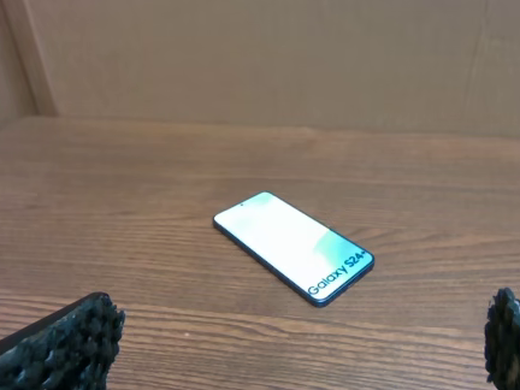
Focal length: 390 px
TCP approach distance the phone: 21.7 cm
